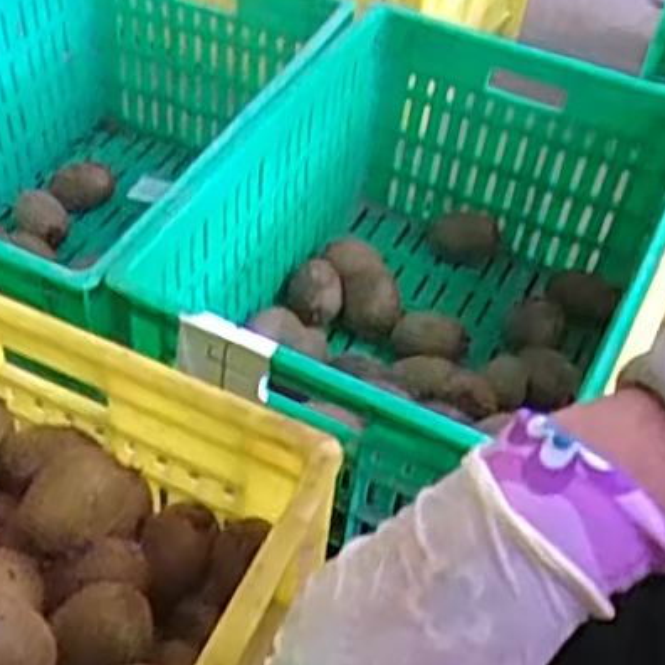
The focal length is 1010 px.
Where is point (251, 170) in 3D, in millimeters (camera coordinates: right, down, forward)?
(-73, -146, 903)

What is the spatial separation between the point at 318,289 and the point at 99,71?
0.409 m

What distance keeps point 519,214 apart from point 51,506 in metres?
0.695

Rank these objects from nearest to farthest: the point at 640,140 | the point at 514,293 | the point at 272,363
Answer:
the point at 272,363
the point at 640,140
the point at 514,293

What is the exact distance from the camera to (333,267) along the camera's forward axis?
3.392 feet

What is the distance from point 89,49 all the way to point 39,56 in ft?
0.254

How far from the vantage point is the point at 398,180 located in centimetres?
113.1

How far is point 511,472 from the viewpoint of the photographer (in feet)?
1.035

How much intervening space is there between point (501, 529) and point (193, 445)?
0.855 ft

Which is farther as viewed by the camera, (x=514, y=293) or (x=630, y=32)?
(x=630, y=32)

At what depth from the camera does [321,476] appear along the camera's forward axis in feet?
1.573

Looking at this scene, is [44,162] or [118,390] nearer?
[118,390]

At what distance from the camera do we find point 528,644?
0.991 ft

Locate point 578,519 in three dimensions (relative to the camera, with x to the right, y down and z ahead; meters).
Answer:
(0.071, 0.054, 0.300)

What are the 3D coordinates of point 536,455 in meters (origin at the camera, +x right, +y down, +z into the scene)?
(0.062, 0.038, 0.316)

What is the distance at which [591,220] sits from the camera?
105.3 cm

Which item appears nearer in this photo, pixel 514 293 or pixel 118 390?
pixel 118 390

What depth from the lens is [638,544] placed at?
303 mm

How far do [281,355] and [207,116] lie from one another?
59.2 cm

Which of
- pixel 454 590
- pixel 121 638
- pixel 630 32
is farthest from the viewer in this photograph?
pixel 630 32

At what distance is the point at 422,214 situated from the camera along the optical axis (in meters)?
1.152

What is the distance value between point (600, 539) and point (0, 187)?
3.177ft

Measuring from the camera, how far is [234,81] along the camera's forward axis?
1.143 meters
